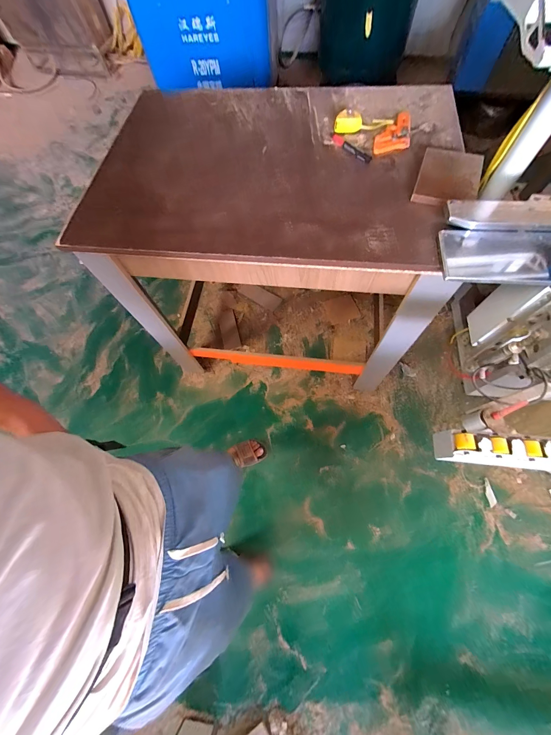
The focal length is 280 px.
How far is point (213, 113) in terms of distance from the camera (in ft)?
2.99

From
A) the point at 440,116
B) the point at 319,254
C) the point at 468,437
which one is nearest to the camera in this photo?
the point at 468,437

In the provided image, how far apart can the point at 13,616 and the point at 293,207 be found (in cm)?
86.9

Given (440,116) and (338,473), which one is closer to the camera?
(440,116)

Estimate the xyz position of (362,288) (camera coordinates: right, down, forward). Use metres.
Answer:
(0.235, -0.213, 0.753)

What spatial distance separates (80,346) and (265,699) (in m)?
1.89

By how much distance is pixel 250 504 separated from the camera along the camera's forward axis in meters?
1.26

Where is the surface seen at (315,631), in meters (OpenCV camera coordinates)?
(0.156, 1.030, 1.091)

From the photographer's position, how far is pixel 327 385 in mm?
1476

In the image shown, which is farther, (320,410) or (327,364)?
(320,410)

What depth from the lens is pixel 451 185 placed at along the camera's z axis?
2.257 feet

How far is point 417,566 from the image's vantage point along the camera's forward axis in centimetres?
113.4

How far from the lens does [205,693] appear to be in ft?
3.41

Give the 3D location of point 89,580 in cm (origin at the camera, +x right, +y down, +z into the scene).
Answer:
(-16.8, 19.2, 25.2)

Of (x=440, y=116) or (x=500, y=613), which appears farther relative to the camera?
(x=500, y=613)

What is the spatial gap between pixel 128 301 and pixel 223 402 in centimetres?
66.5

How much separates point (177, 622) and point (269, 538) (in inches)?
34.29

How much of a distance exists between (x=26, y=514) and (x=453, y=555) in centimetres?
145.3

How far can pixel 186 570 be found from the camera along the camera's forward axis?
468 millimetres

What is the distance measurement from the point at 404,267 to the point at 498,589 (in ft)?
4.34

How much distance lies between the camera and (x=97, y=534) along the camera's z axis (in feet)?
0.92

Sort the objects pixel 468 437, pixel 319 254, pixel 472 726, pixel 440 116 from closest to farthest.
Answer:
pixel 468 437 → pixel 319 254 → pixel 440 116 → pixel 472 726

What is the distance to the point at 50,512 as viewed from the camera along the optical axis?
252mm
